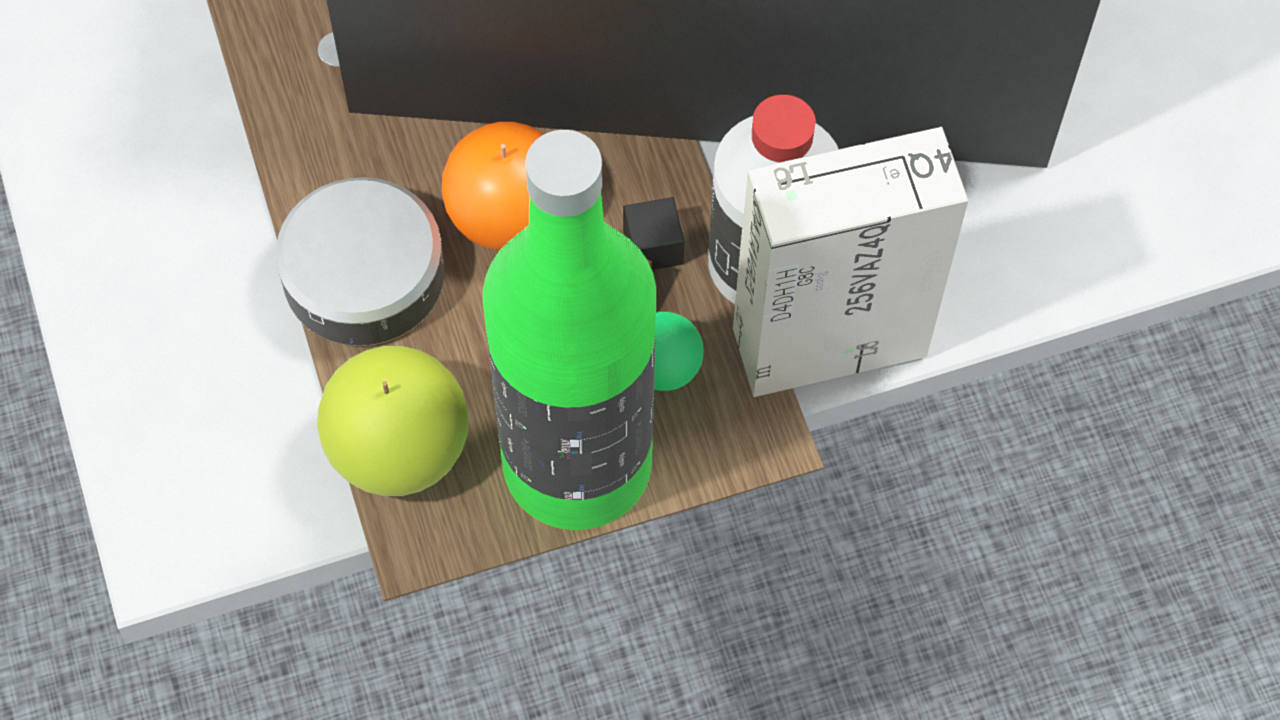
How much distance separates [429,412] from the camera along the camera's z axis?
1.15m

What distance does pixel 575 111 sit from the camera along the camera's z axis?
4.187 ft

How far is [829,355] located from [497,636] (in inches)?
37.93

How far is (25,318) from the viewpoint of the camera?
2.24m

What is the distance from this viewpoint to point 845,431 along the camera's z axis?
2194 mm

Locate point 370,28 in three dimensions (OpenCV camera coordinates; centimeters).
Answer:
(-13.8, -17.0, 122.0)

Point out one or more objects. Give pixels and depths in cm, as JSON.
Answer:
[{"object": "bottle", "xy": [571, 346], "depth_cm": 101.7}, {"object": "can", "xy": [360, 261], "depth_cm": 122.0}]

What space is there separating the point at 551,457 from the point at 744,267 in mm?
138

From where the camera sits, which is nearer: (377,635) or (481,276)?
(481,276)

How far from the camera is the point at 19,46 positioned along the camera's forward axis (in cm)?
131.9

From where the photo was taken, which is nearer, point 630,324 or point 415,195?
point 630,324

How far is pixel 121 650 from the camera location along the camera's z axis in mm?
2100

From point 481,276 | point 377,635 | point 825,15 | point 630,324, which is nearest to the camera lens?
point 630,324

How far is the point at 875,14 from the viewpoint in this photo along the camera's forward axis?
116.9 cm

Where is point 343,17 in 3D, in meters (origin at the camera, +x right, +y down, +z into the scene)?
(-0.151, -0.174, 1.213)

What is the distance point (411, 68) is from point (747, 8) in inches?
7.51

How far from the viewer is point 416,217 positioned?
123.1 cm

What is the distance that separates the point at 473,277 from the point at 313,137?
123mm
